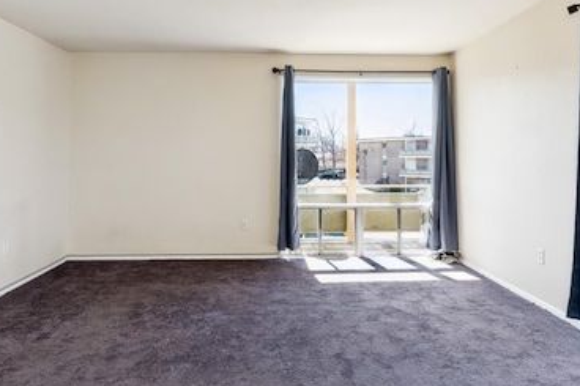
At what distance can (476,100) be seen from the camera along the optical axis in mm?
4362

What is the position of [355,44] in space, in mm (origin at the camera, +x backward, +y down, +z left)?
(-4465, -1719, -745)

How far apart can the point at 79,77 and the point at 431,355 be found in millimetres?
4695

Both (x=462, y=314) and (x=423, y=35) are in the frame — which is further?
(x=423, y=35)

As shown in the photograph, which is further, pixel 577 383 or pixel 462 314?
pixel 462 314

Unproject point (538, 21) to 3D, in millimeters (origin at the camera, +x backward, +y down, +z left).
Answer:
(-3270, -1449, -2071)

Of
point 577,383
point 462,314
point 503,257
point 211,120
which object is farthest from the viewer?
point 211,120

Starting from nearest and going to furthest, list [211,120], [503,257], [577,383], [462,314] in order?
[577,383], [462,314], [503,257], [211,120]

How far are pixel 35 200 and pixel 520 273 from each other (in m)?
4.82

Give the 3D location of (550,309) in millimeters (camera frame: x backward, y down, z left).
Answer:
(-3334, 913, -2080)

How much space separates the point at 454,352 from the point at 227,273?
7.98 ft

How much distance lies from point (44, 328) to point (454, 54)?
5.06 meters

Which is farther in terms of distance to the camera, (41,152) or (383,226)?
(383,226)

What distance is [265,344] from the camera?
2.79 metres

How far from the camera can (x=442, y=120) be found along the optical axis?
15.8 ft

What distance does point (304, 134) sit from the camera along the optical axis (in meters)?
5.06

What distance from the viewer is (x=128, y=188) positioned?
483 cm

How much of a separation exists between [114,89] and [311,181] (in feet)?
8.85

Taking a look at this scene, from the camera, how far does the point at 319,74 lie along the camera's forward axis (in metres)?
4.86

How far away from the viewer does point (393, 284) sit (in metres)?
4.05

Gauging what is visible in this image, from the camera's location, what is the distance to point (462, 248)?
489 centimetres

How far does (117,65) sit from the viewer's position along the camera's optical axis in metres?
4.70

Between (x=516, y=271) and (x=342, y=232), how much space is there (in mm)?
2040
